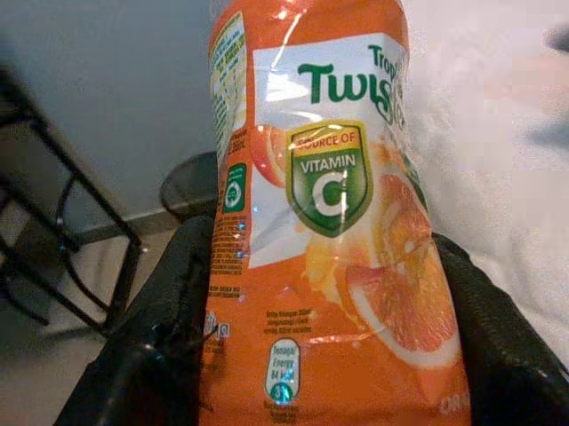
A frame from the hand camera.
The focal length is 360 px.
Operator: depth of the orange label seen at (x=332, y=222)
Answer in centimetres.
Robot: About 6.2 centimeters from the camera.
Operator: depth of the spot at pixel (x=249, y=327)
Answer in centimetres.
Robot: About 6.0 centimeters from the camera.
Operator: depth of the spot at pixel (x=310, y=305)
Answer in centimetres.
Robot: About 5.9 centimeters from the camera.
Operator: depth of the spot at pixel (x=488, y=179)
Answer in centimetres.
Robot: About 27.4 centimeters from the camera.
Operator: depth of the spot at pixel (x=180, y=299)
Answer in centimetres.
Robot: About 6.3 centimeters from the camera.
Operator: depth of the spot at pixel (x=409, y=219)
Answer in centimetres.
Robot: About 6.8 centimeters from the camera.
Operator: how far away is the spot at pixel (x=240, y=341) from the camera in this shot
Answer in centimetres.
Robot: It's roughly 6.0 centimeters from the lens.
Operator: How far is the spot at pixel (x=259, y=28) from where the picture was taken? Answer in centimetres.
Robot: Roughly 7.3 centimeters.
